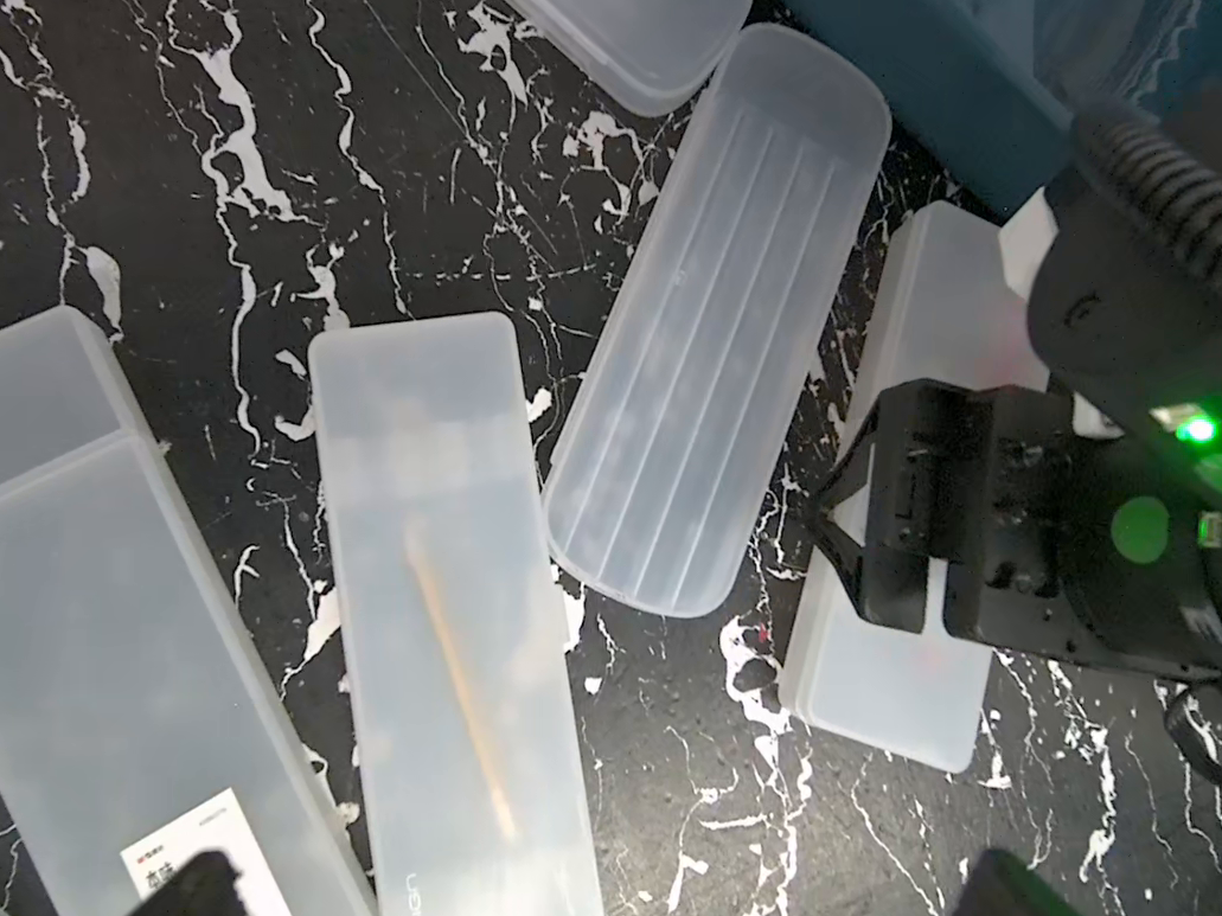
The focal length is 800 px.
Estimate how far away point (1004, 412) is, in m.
0.205
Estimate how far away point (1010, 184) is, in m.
0.306
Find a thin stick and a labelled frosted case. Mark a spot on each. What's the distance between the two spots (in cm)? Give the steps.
Thin stick: pixel (415, 553), depth: about 25.4 cm
Labelled frosted case: pixel (455, 632), depth: about 25.7 cm
Offset across the image: about 2.7 cm
Depth offset = 25.7 - 25.4 = 0.3 cm
Straight-line distance = sqrt(offset across the image^2 + depth offset^2) = sqrt(2.7^2 + 0.3^2) = 2.7 cm
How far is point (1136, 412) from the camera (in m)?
0.113
